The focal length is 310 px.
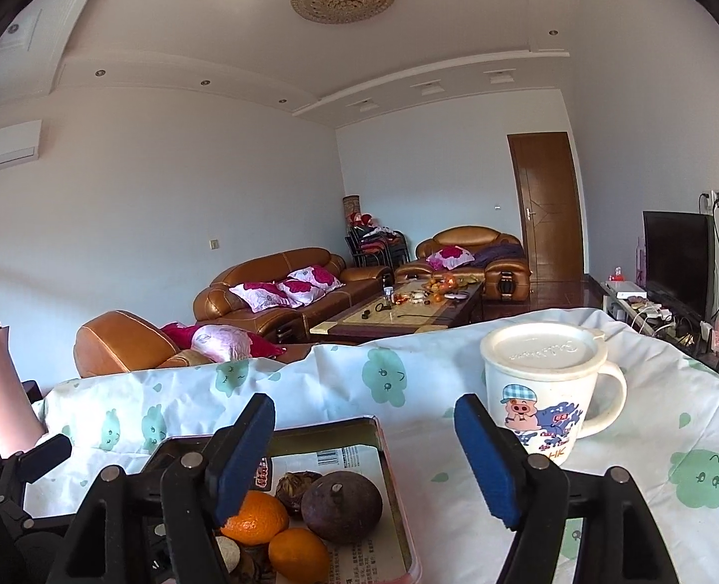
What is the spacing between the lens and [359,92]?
132.61 inches

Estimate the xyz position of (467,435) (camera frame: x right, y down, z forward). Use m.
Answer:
(0.038, 0.050, 0.096)

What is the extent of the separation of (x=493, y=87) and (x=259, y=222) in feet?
11.723

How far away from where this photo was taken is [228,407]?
0.291m

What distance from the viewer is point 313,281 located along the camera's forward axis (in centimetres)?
304.6

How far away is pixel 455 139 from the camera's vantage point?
3.838 meters

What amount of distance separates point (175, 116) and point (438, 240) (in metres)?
3.467

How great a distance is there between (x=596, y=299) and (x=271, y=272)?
362.1 centimetres

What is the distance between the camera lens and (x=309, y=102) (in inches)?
140.32

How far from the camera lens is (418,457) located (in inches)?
8.95

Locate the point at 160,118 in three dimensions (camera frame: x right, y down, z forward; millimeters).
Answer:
(-1890, -1710, 2139)

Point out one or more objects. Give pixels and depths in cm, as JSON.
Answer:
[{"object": "lidded white cartoon mug", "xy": [544, 378], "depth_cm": 15.2}, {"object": "purple fruit", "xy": [342, 508], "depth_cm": 14.1}]

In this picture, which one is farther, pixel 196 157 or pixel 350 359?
pixel 196 157

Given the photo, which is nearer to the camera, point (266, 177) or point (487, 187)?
point (266, 177)

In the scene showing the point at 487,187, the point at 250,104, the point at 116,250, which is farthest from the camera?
the point at 487,187

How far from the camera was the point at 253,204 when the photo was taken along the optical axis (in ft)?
10.480

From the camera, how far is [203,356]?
1.140 m

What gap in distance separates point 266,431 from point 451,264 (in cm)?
344.8
